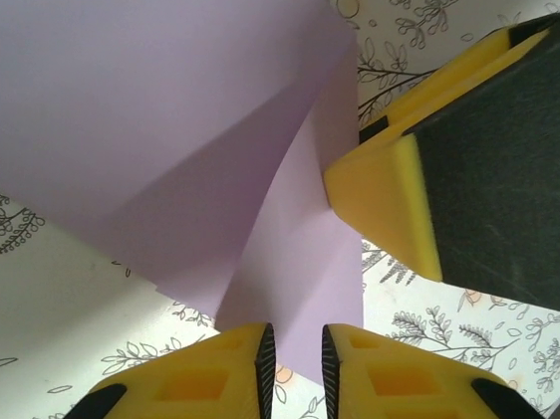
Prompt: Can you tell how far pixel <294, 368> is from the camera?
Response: 14.4 cm

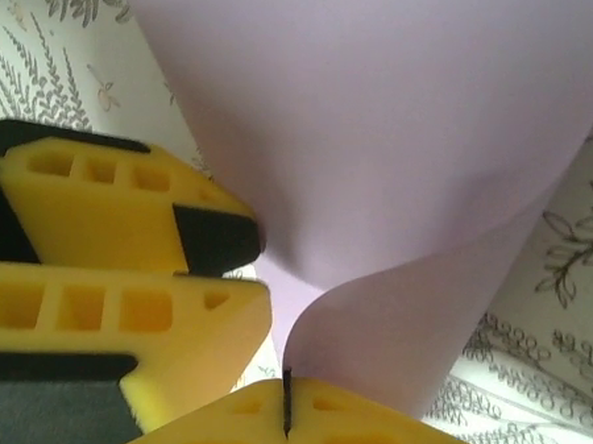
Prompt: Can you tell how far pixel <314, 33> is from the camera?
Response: 9.2 cm

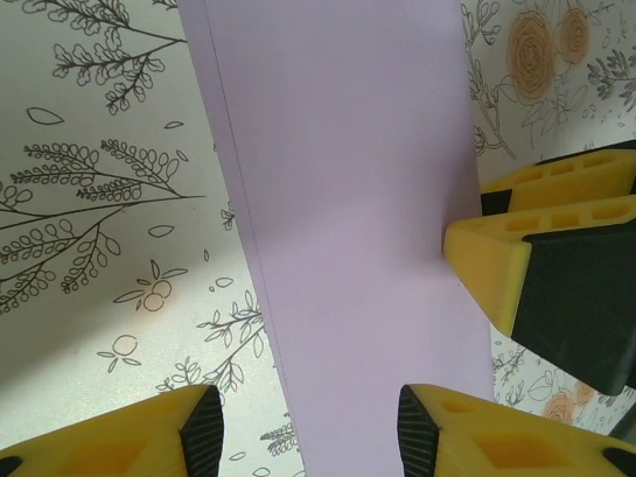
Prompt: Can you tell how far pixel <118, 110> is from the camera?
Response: 10.7 cm

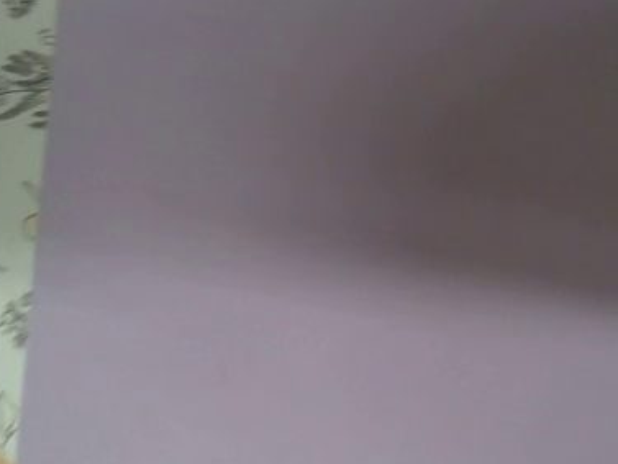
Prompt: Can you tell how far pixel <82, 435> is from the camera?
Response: 18.9 cm

